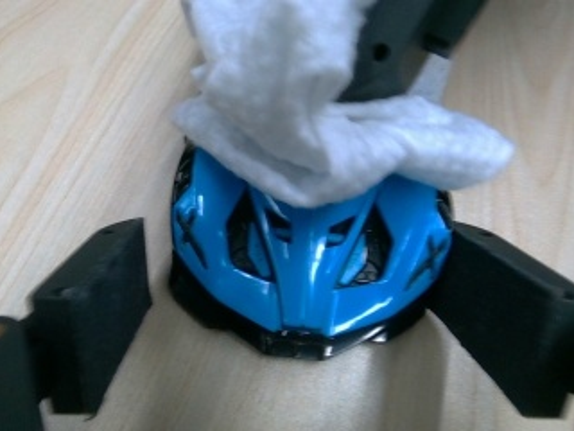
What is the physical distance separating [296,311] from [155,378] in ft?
0.14

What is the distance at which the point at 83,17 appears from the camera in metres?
0.15

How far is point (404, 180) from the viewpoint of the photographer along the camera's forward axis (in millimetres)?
84

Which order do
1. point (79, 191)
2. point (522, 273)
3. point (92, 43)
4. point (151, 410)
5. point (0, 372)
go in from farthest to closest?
point (92, 43) > point (79, 191) > point (151, 410) > point (522, 273) > point (0, 372)

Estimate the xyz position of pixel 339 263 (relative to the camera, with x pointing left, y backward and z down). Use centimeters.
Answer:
(-1.0, -7.9, 1.0)

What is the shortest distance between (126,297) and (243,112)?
43mm

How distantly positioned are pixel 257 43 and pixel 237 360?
74 millimetres

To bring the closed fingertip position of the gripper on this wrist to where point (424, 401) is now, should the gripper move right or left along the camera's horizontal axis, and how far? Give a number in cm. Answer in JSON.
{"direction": "right", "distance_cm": 3.4}

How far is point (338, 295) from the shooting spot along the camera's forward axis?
7.8cm

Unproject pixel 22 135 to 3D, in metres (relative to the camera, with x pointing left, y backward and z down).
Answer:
(0.086, -0.120, -0.026)

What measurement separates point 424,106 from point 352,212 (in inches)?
0.94

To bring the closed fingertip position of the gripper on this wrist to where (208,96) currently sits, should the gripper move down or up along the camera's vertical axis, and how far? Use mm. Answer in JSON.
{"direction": "up", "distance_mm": 28}

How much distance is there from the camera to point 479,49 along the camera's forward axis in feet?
0.53

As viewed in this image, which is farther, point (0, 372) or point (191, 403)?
point (191, 403)

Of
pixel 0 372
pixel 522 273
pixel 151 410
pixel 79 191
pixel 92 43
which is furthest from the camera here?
pixel 92 43

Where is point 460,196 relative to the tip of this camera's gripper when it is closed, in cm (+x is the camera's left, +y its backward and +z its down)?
(-5.4, -1.4, -1.3)

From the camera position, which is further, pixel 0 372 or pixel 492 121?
pixel 492 121

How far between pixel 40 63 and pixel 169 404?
12.6cm

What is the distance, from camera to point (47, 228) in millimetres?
107

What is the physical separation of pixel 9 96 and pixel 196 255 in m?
0.10

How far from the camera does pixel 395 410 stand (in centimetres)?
9.7

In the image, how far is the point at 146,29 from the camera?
0.484 ft

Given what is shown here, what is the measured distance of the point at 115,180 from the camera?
116mm

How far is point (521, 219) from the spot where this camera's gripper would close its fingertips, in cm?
7.3

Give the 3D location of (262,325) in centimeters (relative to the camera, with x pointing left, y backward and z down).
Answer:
(0.5, -7.7, 2.2)

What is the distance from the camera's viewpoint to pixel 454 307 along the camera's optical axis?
8.5cm

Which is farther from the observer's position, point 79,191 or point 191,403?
point 79,191
